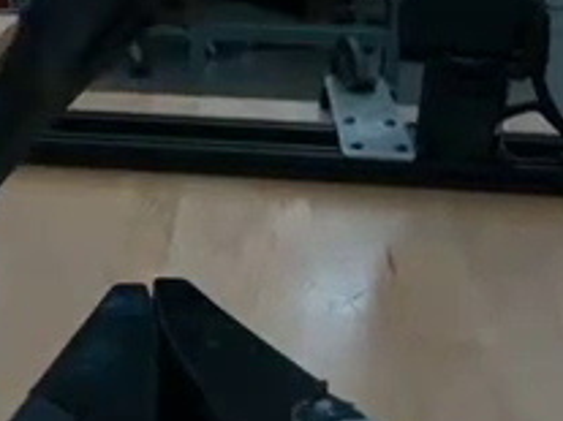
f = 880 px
Please report the distance between the lens and the spot at pixel (308, 346).
=> 18.1 inches
Which of the spot at pixel (471, 321) and the spot at pixel (20, 47) is at the greater distance from the camera?
=> the spot at pixel (471, 321)
How far away does the spot at pixel (425, 365) sit from the point where this was shot?
=> 18.0 inches
Work out whether the spot at pixel (25, 243) or the spot at pixel (72, 177) is the more distant one.
=> the spot at pixel (72, 177)
How far are the spot at pixel (58, 164) and the spot at pixel (25, 243) from each other?
=> 4.8 inches
What's the depth to the spot at pixel (58, 164)?
=> 25.2 inches
Distance between the spot at pixel (471, 321) and the spot at pixel (425, 365) please
=> 2.0 inches
